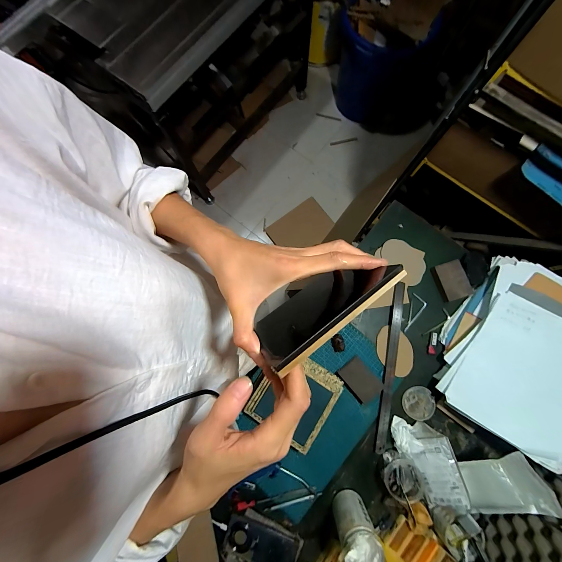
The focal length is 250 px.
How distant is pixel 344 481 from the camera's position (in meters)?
0.62

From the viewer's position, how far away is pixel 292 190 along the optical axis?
5.657 ft

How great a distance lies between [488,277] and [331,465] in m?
0.63

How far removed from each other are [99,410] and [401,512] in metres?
0.73

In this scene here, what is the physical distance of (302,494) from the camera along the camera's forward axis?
602mm

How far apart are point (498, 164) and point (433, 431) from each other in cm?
74.6

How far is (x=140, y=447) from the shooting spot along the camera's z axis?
7.77 inches

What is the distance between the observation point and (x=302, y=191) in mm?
1725

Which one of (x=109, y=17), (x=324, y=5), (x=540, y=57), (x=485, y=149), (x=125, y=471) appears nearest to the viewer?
(x=125, y=471)

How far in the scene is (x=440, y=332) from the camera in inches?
25.79

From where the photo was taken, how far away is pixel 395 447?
614mm

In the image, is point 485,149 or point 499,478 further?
point 485,149

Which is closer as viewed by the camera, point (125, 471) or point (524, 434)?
point (125, 471)

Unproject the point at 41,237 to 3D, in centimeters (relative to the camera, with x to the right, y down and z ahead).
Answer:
(-14.7, -2.7, 15.4)

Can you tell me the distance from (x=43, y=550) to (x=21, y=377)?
0.10 m

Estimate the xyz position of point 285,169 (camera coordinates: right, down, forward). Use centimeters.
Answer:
(3.2, -75.3, 169.2)

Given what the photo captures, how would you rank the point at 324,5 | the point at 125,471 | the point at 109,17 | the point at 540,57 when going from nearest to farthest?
the point at 125,471
the point at 540,57
the point at 109,17
the point at 324,5

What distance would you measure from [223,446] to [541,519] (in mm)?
699

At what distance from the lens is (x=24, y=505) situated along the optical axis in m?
0.14

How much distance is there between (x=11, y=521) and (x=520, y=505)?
2.544 feet

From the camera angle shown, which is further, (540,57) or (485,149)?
(485,149)

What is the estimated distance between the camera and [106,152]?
254mm

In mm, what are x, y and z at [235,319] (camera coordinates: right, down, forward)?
(-40, 33, 219)
